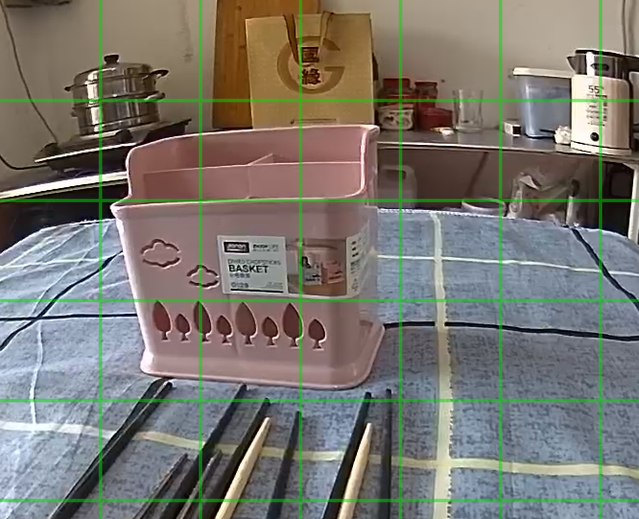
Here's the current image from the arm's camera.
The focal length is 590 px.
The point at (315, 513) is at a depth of 0.229 m.
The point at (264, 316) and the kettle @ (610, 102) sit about 1.137 m from each other.
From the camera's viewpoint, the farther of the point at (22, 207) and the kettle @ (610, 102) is the point at (22, 207).
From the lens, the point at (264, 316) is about 0.331 m away.
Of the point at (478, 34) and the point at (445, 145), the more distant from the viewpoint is the point at (478, 34).
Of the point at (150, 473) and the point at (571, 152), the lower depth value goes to the point at (150, 473).
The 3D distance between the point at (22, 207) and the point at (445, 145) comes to 1.154 m.
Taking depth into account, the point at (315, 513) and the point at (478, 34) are 1.625 m apart.
